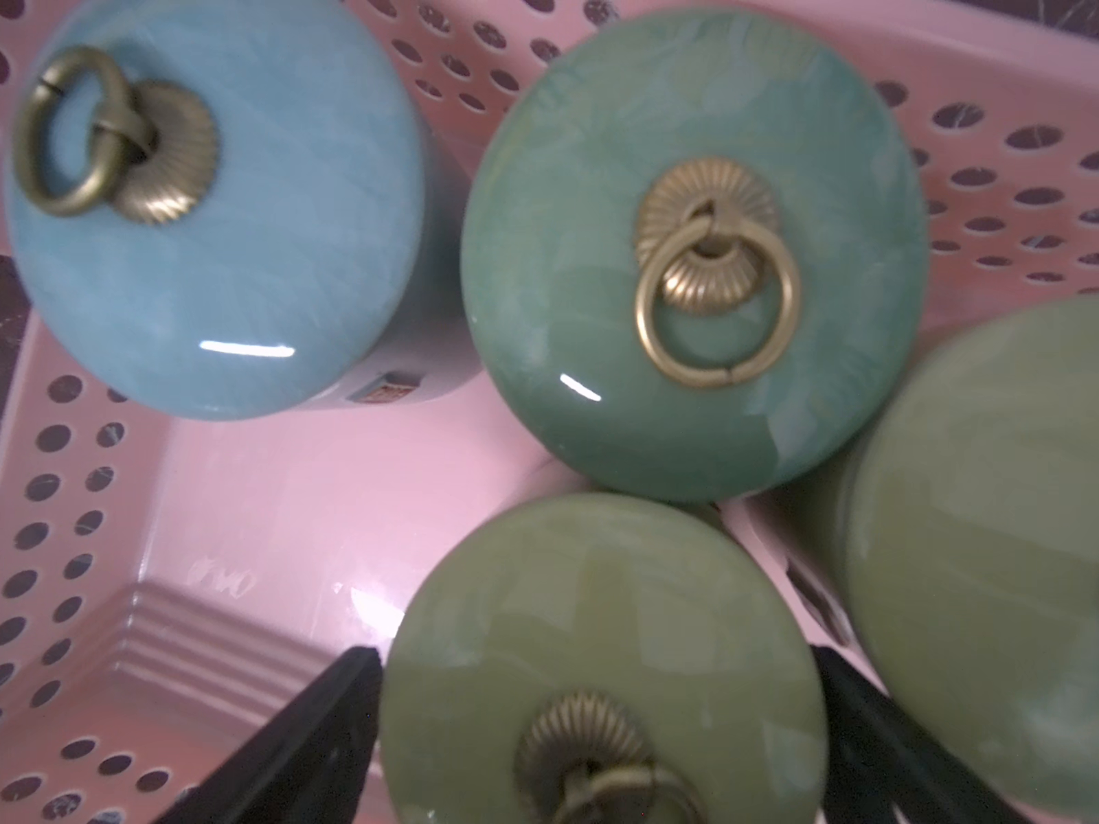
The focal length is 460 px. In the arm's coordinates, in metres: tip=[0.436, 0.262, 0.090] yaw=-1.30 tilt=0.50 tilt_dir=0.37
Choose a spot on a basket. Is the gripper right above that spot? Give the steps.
Basket: pixel (169, 562)
Spot straight below the gripper: (588, 670)
Error right in the picture ≈ -0.168 m
Error up in the picture ≈ -0.005 m (as if seen from straight overhead; perspective puts the point's pixel above the landing spot)
Picture right, in the arm's axes = (cos(yaw), sin(yaw)) = (cos(-1.30), sin(-1.30)) = (0.267, -0.964)
Picture up, in the arm's axes = (-sin(yaw), cos(yaw)) = (0.964, 0.267)
Move = error right × picture right + error up × picture up = -0.168 × (0.267, -0.964) + (-0.005) × (0.964, 0.267) = (-0.050, 0.161) m
Target = tip + move = (0.436, 0.262) + (-0.050, 0.161) = (0.386, 0.423) m
Length of the move = √((-0.050)² + 0.161²) = 0.169 m
Lined up (within 0.02 m)? 0.169 ≥ 0.02, so no
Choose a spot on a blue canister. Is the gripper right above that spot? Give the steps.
Blue canister: pixel (256, 287)
Spot straight below the gripper: (588, 670)
Error right in the picture ≈ -0.056 m
Error up in the picture ≈ 0.067 m
Picture right, in the arm's axes = (cos(yaw), sin(yaw)) = (cos(-1.30), sin(-1.30)) = (0.267, -0.964)
Picture up, in the arm's axes = (-sin(yaw), cos(yaw)) = (0.964, 0.267)
Move = error right × picture right + error up × picture up = -0.056 × (0.267, -0.964) + 0.067 × (0.964, 0.267) = (0.050, 0.072) m
Target = tip + move = (0.436, 0.262) + (0.050, 0.072) = (0.486, 0.334) m
Length of the move = √(0.050² + 0.072²) = 0.088 m
Lined up (within 0.02 m)? 0.088 ≥ 0.02, so no
